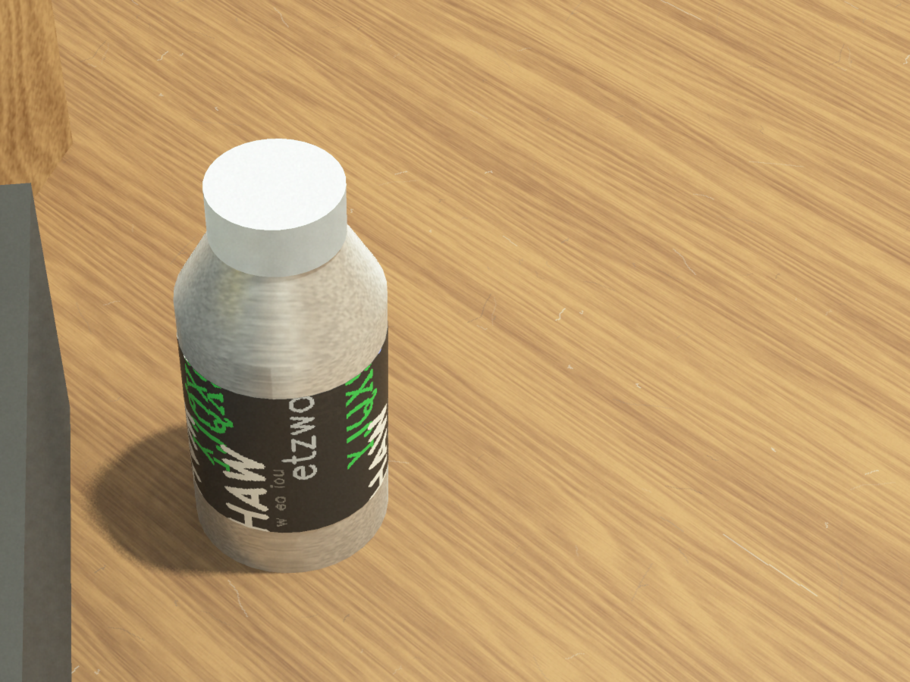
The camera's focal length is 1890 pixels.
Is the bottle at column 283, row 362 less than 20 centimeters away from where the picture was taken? no
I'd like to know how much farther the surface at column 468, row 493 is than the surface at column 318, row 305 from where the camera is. 6.9 centimeters
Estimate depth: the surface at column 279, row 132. 56.9 centimeters
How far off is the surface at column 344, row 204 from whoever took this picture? 39.6 centimeters
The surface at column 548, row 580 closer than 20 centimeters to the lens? no
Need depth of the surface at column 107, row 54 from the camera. 59.6 centimeters
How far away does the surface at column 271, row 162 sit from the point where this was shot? 40.0 centimeters
